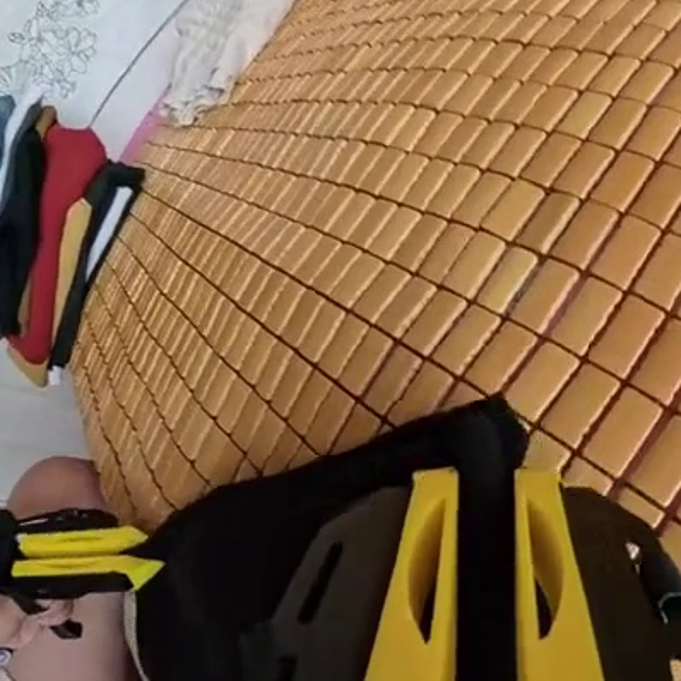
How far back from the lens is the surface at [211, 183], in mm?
Roughly 623 mm from the viewpoint.

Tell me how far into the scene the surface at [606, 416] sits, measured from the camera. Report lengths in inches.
8.0 in, roughly.

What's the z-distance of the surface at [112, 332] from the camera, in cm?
68.1 cm or so.

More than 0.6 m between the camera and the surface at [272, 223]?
no

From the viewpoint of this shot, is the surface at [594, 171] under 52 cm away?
yes

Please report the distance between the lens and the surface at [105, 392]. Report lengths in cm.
62.1 cm or so.

